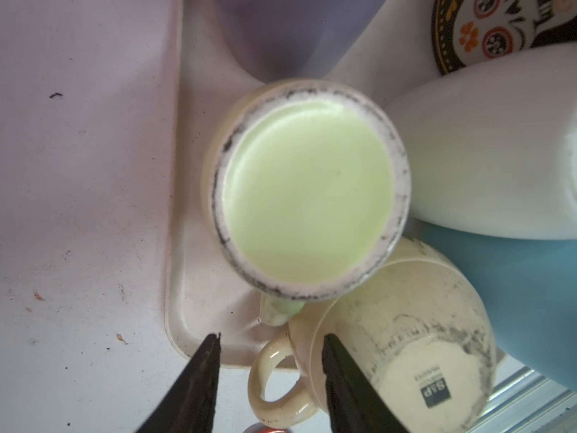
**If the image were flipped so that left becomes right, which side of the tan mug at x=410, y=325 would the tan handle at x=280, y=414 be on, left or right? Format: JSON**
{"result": "right"}

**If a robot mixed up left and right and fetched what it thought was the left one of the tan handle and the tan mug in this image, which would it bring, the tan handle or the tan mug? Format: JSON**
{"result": "the tan mug"}

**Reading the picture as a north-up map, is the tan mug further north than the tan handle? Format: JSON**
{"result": "yes"}

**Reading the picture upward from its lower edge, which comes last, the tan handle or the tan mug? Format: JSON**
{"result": "the tan mug"}

